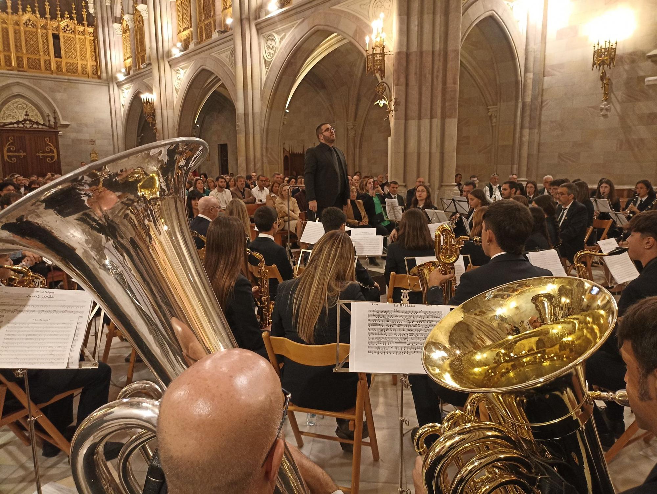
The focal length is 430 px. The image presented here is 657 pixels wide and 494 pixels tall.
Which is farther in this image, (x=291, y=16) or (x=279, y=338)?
(x=291, y=16)

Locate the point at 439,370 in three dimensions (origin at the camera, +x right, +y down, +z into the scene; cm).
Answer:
(35, 39, 137)

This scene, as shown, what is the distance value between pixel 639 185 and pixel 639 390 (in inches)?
269

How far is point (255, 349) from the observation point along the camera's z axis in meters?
2.86

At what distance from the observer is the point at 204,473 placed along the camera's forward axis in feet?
2.38

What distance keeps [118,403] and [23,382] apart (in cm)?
176

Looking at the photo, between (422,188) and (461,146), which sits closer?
(422,188)

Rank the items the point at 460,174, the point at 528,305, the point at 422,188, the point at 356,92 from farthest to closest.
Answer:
the point at 356,92
the point at 460,174
the point at 422,188
the point at 528,305

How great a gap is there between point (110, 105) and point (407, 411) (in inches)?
819

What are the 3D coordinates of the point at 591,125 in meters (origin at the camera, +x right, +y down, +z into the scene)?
(6.00, -2.77, 9.87)

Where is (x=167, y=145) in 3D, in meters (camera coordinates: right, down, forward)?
(-0.49, -0.31, 1.32)

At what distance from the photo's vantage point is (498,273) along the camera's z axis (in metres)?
2.23

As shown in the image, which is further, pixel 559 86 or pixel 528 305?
pixel 559 86

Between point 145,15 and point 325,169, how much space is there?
15.4 m

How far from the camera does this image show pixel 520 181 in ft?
35.4

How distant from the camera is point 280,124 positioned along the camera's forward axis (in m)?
12.7

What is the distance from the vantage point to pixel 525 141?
11.1m

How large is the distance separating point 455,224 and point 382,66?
13.7ft

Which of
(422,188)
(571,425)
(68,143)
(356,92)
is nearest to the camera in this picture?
(571,425)

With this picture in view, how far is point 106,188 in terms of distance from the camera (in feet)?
4.12

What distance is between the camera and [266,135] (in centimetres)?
1262

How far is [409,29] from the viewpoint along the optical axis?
801 cm

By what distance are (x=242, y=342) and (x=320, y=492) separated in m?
1.64
